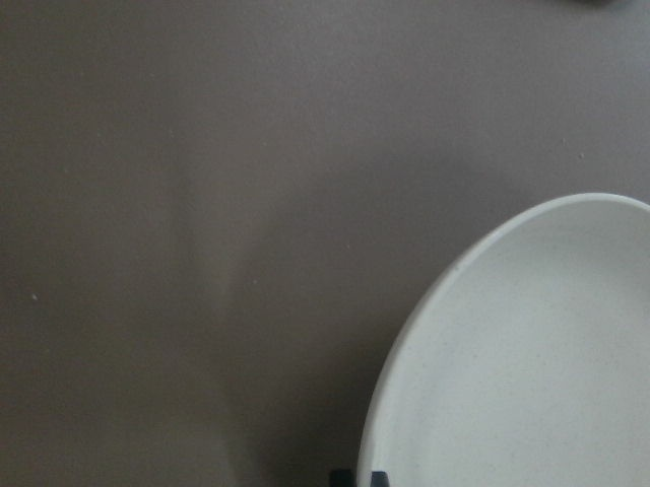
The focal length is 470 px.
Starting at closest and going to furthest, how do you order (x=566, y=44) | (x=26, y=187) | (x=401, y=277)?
(x=26, y=187) < (x=401, y=277) < (x=566, y=44)

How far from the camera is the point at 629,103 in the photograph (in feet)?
0.894

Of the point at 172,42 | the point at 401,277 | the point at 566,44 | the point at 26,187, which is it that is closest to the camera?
the point at 26,187

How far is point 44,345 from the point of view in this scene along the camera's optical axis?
165 mm

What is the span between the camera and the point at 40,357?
16.5cm

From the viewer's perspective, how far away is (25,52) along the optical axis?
171 mm

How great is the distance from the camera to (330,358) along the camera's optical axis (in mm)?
199

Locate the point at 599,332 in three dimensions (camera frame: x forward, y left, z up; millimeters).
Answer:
(207, -120, -38)

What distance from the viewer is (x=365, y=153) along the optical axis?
0.699 ft

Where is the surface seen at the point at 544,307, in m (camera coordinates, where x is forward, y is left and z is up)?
(0.195, -0.090, -0.025)

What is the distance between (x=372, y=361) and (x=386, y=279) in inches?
1.44

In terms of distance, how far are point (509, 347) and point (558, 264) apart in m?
0.040

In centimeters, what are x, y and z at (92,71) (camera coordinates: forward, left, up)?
(17.8, 8.8, 6.6)

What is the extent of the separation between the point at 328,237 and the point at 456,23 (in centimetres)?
12.9

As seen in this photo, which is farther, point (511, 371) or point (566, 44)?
point (566, 44)

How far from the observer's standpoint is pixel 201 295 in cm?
18.4

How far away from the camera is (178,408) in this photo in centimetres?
17.8

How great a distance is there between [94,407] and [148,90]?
0.395ft

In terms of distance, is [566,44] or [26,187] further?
[566,44]

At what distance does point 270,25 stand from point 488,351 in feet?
0.533

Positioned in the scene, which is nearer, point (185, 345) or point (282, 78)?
point (185, 345)

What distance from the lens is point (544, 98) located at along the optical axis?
25.1 centimetres

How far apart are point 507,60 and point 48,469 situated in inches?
10.66
